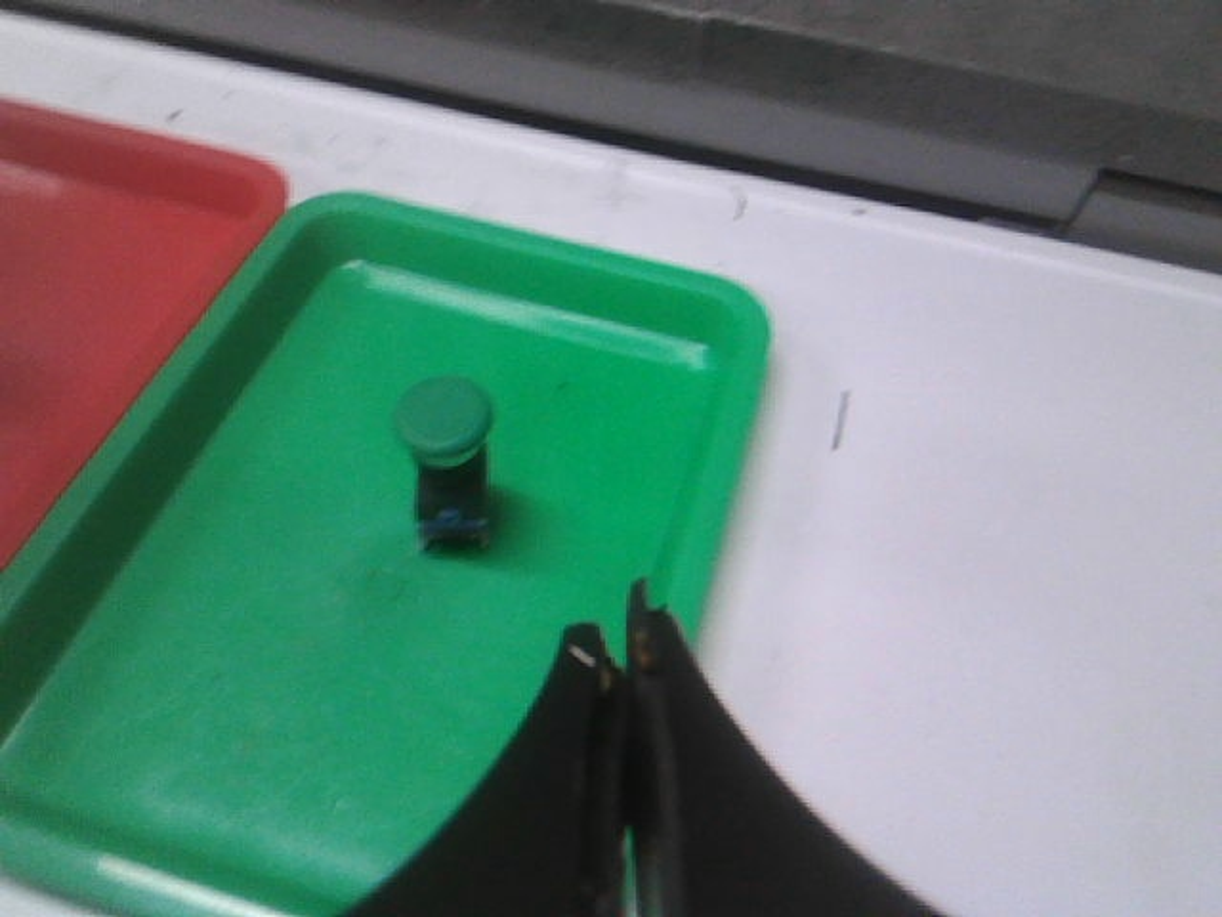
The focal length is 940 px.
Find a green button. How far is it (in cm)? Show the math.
Location: (443, 415)
Edge pixels: (408, 442), (486, 394)
Span in the image = sqrt((486 - 408)^2 + (442 - 394)^2) = 92 px
Actual span ≈ 3.5 cm
Depth = focal length * actual span / span in the image = 940 * 3.5 / 92 = 35.8 cm
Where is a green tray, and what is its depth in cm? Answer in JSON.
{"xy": [256, 692], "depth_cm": 36.3}
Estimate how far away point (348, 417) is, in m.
0.447
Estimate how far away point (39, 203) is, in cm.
52.4
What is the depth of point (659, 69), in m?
0.524
